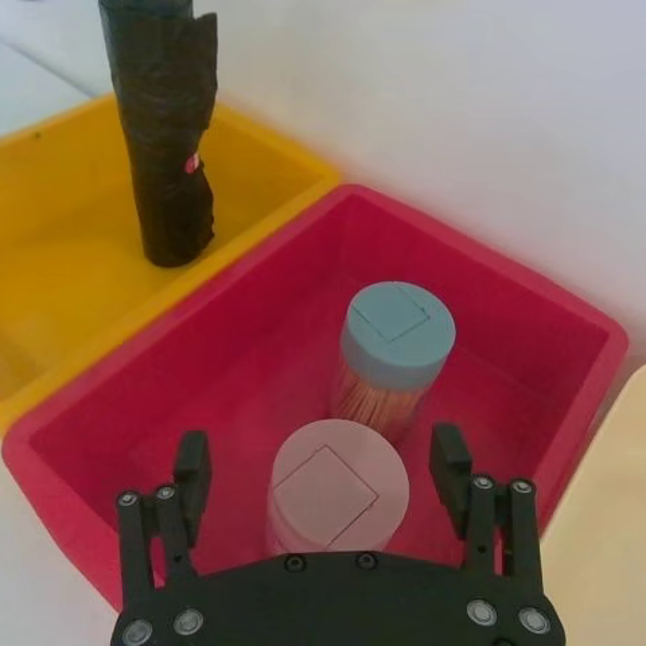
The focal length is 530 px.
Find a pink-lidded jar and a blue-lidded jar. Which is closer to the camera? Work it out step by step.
Pink-lidded jar: at (335, 486), depth ≈ 18.3 cm
Blue-lidded jar: at (399, 335), depth ≈ 22.8 cm
Compare the depths: 18.3 < 22.8
Closer: pink-lidded jar
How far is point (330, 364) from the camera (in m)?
0.316
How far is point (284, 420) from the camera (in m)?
0.290
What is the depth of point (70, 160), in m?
0.357
